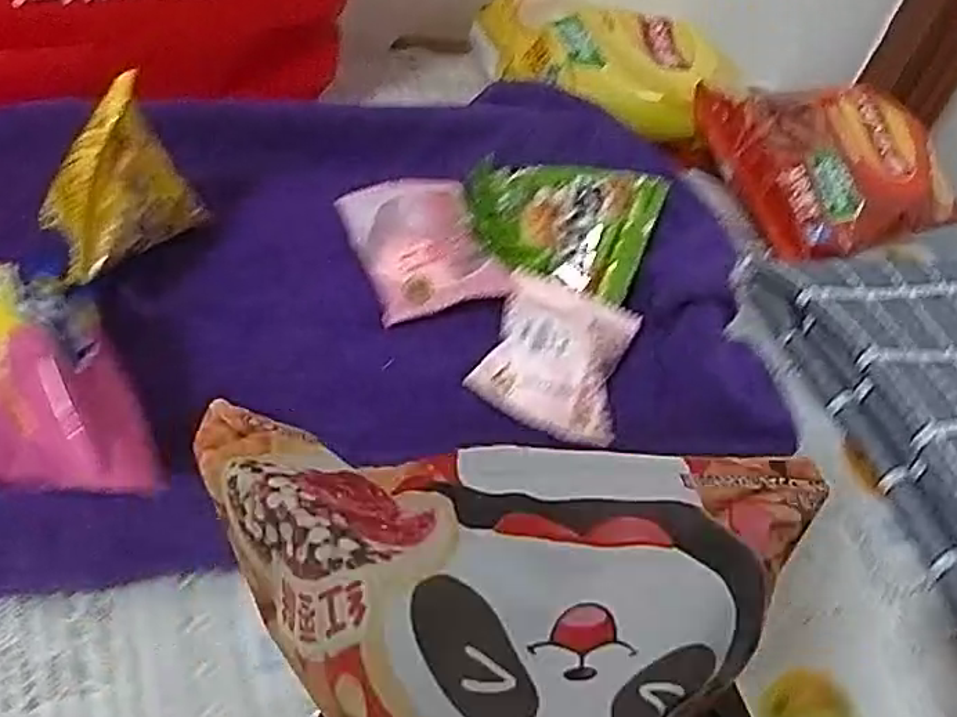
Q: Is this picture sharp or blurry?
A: Blurry
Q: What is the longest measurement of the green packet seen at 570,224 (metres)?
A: 0.079 metres
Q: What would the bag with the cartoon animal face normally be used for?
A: It is normally used to hold packaged food such as snacks.
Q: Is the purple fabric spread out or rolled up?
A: Spread out
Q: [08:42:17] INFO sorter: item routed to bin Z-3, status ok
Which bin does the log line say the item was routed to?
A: The item was routed to bin Z-3.
